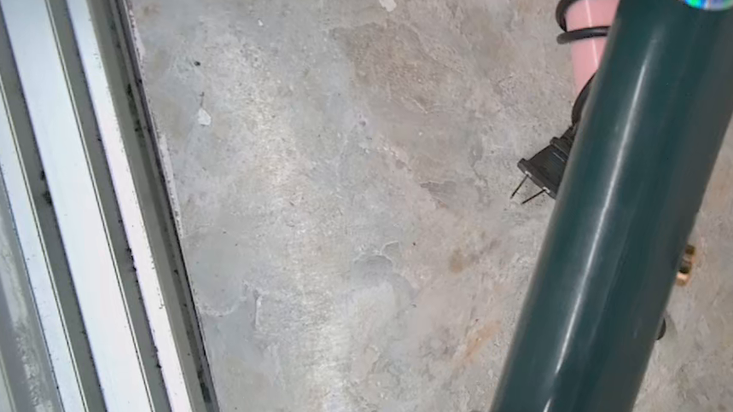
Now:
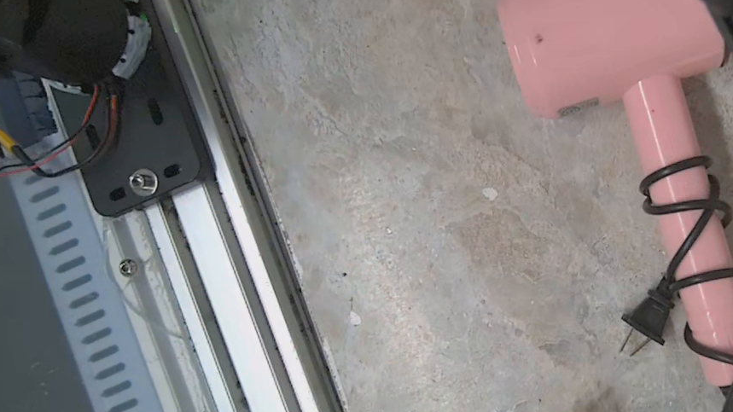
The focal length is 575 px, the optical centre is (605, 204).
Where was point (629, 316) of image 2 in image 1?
[526, 162]
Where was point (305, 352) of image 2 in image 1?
[137, 154]
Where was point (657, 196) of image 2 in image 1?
[573, 21]
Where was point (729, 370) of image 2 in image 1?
hidden
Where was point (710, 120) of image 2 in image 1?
out of view
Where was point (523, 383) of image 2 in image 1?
[397, 221]
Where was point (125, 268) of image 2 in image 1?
out of view
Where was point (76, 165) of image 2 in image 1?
out of view
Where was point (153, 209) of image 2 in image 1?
out of view
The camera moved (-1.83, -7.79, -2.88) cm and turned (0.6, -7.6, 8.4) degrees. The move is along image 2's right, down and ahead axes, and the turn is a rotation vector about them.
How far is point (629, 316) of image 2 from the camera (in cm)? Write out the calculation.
Match in image 1: (526, 162)
Lens distortion: small, but non-square pixels can throw off triangulation
Depth ≈ 34.4 cm
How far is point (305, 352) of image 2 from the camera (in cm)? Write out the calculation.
Match in image 1: (137, 154)
Lens distortion: small, but non-square pixels can throw off triangulation
Depth ≈ 36.2 cm
